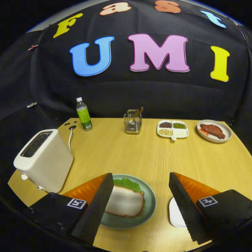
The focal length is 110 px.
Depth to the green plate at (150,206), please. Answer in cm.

Around 22.2 cm.

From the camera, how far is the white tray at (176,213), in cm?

Around 18.5 cm.

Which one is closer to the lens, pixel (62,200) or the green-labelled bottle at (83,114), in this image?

Pixel (62,200).

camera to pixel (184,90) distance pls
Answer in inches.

Around 22.8 in.

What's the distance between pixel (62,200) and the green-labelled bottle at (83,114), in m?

Around 0.572 m.

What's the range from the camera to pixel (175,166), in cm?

Around 34.1 cm.

